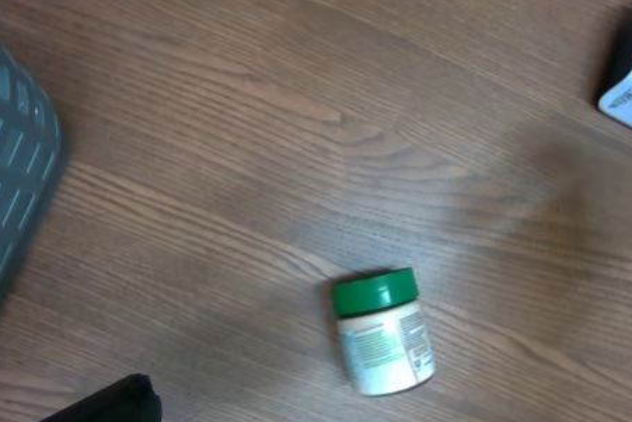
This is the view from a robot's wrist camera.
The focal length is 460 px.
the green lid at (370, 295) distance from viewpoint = 32.3 centimeters.
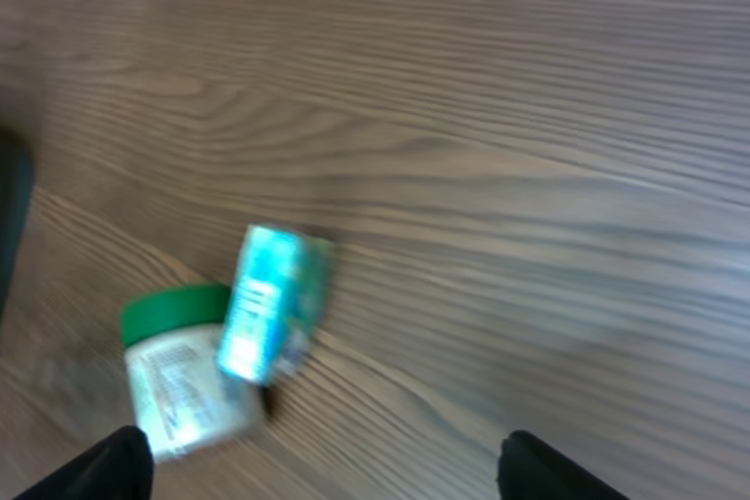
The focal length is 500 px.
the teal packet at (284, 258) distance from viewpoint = 23.8 centimeters.
